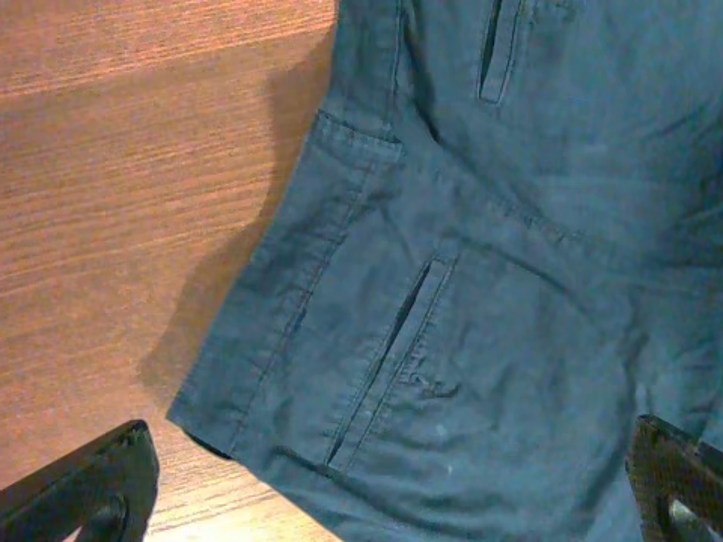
Quick one: depth of the point at (398, 417)? The camera is 297mm from the point at (398, 417).
Is the separation between the point at (246, 312) and the camera under 400mm? Yes.
Report the depth value at the point at (234, 282). Estimated at 301mm.
Tell me how far into the scene the point at (118, 350) sits, measured from the camera. 302mm, roughly.
Given 200mm, is the point at (326, 270) nearer the camera than that? No.
How far away from the viewer does the point at (363, 86) sit? That's 287mm.
